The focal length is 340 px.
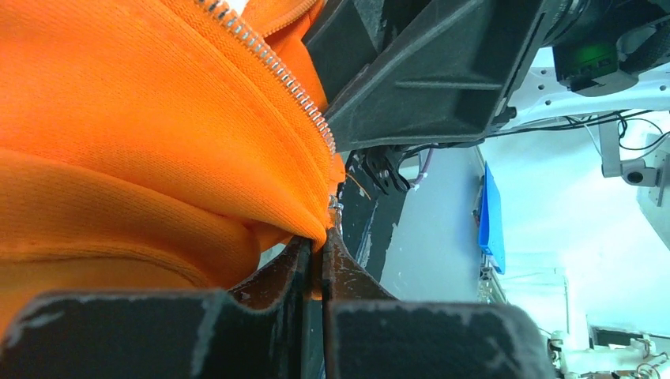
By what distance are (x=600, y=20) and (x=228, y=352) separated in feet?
0.862

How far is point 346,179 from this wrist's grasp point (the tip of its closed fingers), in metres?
0.236

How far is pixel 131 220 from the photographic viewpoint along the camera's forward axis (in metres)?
0.093

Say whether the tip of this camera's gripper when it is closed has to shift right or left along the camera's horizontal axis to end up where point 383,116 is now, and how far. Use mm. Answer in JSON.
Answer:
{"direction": "right", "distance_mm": 24}

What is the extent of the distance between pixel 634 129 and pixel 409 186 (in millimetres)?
508

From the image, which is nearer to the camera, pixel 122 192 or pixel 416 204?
pixel 122 192

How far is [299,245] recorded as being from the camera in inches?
4.56

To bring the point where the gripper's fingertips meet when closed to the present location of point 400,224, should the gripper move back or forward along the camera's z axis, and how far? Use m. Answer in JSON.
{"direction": "forward", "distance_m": 0.320}

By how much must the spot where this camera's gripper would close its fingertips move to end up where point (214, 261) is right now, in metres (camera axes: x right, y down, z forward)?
(-0.033, 0.005, -0.039)

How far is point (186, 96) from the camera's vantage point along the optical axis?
9.2cm

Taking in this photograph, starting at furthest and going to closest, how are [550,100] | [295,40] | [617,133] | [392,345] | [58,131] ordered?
[617,133]
[550,100]
[295,40]
[58,131]
[392,345]

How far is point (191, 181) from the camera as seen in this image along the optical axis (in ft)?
0.311

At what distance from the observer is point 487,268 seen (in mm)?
762

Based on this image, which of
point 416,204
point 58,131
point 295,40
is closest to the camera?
point 58,131

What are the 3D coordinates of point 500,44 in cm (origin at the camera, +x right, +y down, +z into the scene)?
(6.5, -5.7, 13.1)

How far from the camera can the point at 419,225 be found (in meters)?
0.521

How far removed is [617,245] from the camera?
126.7cm

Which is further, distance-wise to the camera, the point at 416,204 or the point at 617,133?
the point at 617,133

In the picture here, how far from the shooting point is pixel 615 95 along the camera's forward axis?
354 millimetres

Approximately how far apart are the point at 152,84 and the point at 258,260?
64 millimetres

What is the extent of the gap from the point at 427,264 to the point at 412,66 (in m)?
0.449

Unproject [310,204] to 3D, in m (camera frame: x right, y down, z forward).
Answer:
(-0.008, 0.004, 0.121)

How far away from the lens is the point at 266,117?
0.101 meters

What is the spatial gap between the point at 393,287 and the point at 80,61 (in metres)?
0.406

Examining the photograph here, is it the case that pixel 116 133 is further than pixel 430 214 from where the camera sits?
No

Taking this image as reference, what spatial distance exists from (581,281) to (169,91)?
1.871m

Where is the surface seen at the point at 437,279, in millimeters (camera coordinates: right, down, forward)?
(167, 143, 552)
